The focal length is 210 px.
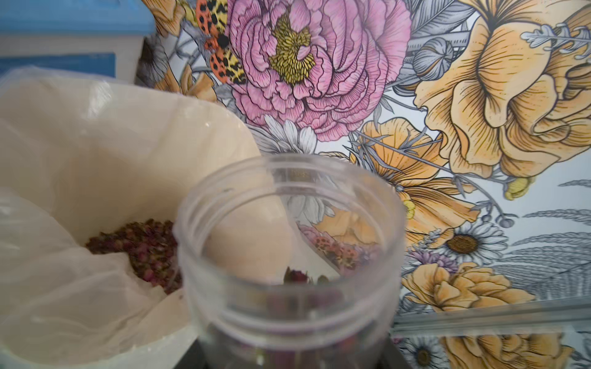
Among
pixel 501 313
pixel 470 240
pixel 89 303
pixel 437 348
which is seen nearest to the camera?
pixel 89 303

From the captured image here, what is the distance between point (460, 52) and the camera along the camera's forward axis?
294 mm

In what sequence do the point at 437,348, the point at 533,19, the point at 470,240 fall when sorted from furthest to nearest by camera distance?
the point at 437,348
the point at 470,240
the point at 533,19

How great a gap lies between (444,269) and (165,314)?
59.0cm

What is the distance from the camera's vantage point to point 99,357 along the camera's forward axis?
0.113 metres

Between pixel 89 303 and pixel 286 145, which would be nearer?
pixel 89 303

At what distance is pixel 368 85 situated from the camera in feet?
1.182

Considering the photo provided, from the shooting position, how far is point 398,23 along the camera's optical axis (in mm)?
303

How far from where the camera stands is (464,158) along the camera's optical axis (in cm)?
36.1

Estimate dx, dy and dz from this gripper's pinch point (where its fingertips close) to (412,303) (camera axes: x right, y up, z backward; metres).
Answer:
(0.359, -0.253, -0.513)

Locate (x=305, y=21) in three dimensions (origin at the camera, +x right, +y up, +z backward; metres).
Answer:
(0.026, 0.266, -0.345)

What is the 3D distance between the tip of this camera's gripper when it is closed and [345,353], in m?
0.048

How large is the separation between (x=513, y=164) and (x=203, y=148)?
19.19 inches

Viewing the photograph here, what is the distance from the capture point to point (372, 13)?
0.308 metres

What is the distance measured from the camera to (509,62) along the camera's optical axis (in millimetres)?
281

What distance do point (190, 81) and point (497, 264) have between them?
78.8 cm

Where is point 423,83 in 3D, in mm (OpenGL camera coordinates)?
(212, 162, -328)

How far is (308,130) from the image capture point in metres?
0.451

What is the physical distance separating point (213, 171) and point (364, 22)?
0.313 m

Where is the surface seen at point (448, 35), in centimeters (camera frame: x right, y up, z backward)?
(22.2, 20.6, -28.9)

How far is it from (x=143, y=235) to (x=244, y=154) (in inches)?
8.75

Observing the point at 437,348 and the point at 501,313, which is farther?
the point at 437,348

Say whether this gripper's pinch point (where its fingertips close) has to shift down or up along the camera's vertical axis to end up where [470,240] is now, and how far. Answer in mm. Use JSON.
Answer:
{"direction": "down", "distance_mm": 43}

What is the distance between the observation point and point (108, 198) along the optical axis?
0.893ft

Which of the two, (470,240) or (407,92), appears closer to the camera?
(407,92)

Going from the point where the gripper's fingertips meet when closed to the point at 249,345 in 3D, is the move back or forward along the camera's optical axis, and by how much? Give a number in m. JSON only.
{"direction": "back", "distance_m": 0.032}

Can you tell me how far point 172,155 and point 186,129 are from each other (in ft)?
0.146
